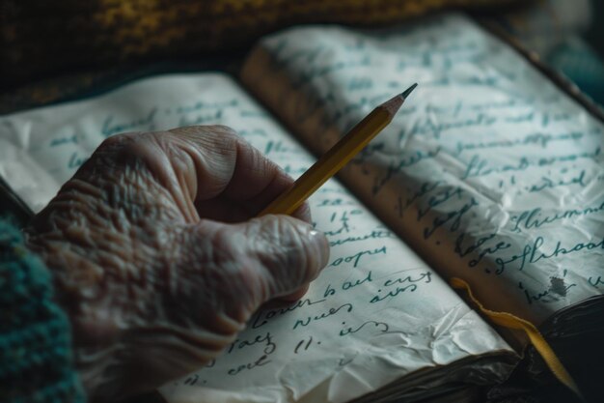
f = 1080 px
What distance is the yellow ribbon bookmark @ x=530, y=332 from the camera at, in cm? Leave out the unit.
39
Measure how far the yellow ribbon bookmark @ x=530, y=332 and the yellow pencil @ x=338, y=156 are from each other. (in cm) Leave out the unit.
10
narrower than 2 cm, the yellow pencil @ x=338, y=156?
Yep.
